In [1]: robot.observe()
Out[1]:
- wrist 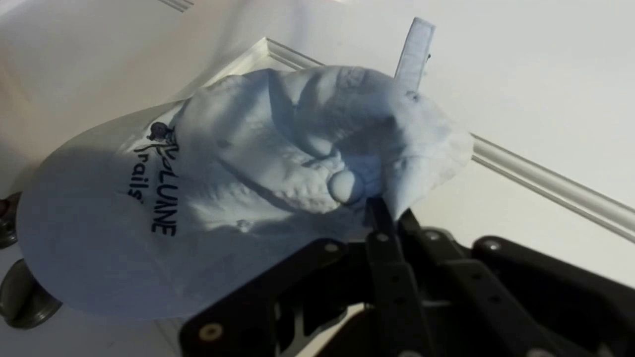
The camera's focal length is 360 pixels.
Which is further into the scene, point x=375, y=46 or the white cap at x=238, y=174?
point x=375, y=46

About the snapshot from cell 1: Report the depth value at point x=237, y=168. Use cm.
about 18.2 cm

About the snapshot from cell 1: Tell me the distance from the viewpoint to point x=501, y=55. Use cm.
about 35.3 cm

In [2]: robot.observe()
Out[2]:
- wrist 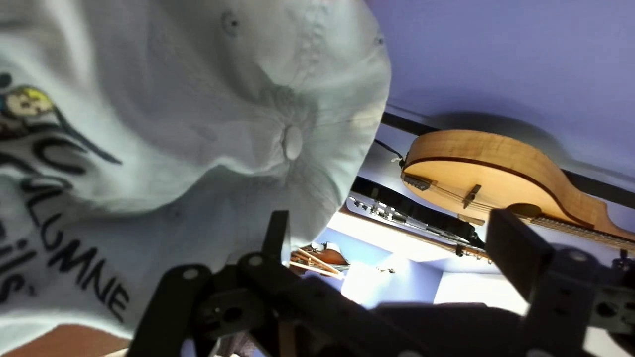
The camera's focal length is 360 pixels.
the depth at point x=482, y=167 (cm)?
about 59.9 cm

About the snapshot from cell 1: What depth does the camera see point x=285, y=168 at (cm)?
about 17.6 cm

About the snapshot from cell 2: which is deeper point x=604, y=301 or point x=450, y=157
point x=450, y=157

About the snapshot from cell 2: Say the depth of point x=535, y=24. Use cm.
about 43.2 cm

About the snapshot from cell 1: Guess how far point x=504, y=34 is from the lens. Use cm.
about 37.0 cm

